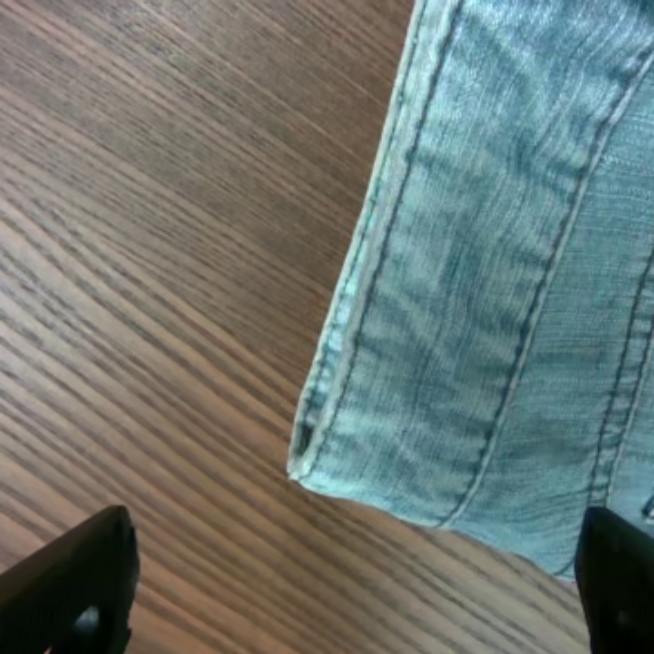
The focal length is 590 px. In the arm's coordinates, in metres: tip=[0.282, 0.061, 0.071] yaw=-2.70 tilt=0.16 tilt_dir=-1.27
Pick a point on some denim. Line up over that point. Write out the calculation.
Denim: pixel (634, 333)
Going straight down, the gripper lands at: (353, 360)
Offset right in the image ≈ 0.084 m
Offset up in the image ≈ 0.008 m
Image right, in the arm's axes = (cos(yaw), sin(yaw)) = (cos(-2.70), sin(-2.70)) = (-0.904, -0.427)
Image up, in the arm's axes = (-sin(yaw), cos(yaw)) = (0.427, -0.904)
Move = offset right · image right + offset up · image up = 0.084 · (-0.904, -0.427) + 0.008 · (0.427, -0.904) = (-0.073, -0.043) m
New position = tip + move = (0.282, 0.061) + (-0.073, -0.043) = (0.209, 0.018) m
Length of the move = √((-0.073)² + (-0.043)²) = 0.085 m
Lined up before moving (within 0.02 m)? 0.085 ≥ 0.02, so no
